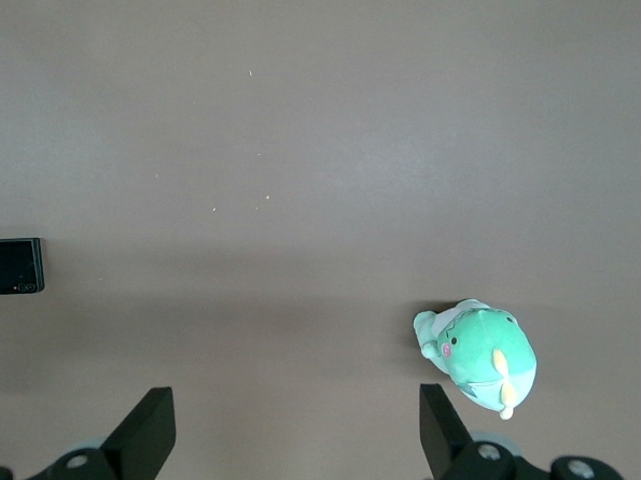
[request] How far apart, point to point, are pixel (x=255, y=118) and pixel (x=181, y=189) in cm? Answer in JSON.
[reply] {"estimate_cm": 15.1}
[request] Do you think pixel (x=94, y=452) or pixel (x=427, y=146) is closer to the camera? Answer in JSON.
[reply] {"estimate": "pixel (x=94, y=452)"}
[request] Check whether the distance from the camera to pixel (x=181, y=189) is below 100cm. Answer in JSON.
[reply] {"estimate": true}
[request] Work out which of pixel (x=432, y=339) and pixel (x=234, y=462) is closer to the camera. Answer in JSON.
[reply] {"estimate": "pixel (x=432, y=339)"}
